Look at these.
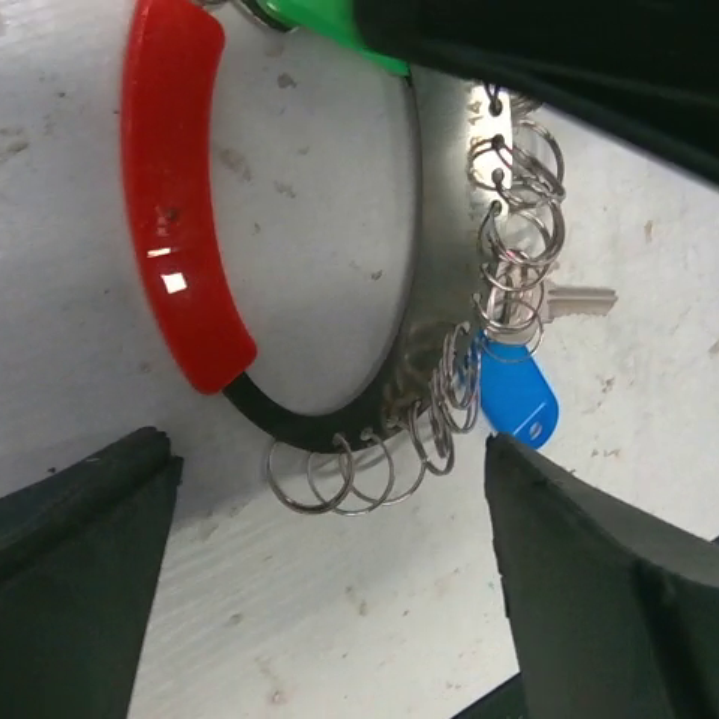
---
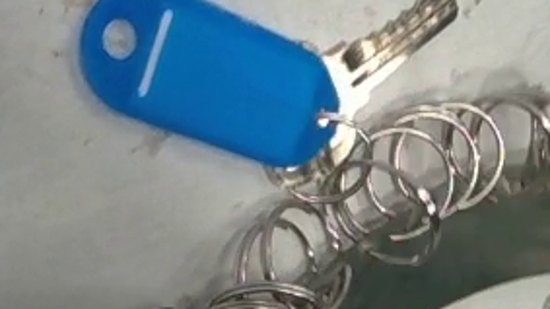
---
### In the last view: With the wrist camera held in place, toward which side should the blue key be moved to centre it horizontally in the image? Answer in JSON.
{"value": "right"}

